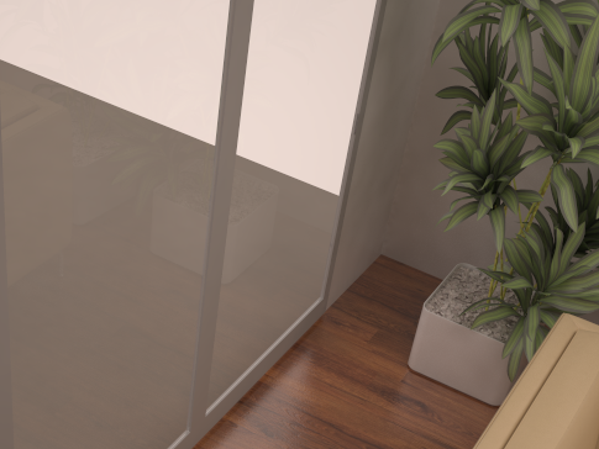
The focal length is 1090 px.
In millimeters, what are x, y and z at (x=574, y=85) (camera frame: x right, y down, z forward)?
(845, -418, 3482)

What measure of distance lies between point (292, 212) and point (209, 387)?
69 cm

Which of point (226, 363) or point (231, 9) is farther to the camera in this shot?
point (226, 363)

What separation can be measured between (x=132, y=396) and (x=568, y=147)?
5.34 ft

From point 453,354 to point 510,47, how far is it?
1223 millimetres

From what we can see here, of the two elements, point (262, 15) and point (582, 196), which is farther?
point (582, 196)

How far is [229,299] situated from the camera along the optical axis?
367 centimetres

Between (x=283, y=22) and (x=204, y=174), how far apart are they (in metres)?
0.50

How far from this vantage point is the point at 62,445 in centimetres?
297

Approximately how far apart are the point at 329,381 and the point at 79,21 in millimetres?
2276

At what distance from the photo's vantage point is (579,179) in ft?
13.9

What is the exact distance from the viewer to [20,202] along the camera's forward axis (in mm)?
2407

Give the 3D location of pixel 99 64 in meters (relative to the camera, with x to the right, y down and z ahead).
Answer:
(-0.45, -0.35, 2.50)

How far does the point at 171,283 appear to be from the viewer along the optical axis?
3.23 metres

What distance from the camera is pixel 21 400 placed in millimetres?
2694

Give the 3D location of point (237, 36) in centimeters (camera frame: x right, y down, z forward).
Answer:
(-17, -50, 304)

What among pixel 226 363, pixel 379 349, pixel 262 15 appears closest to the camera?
pixel 262 15

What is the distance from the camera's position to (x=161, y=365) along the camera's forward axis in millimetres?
3376

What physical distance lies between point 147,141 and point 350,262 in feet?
6.81

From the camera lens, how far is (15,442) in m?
2.74

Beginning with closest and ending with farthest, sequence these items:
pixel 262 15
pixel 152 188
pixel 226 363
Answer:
1. pixel 152 188
2. pixel 262 15
3. pixel 226 363

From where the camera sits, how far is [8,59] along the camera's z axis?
2209 mm
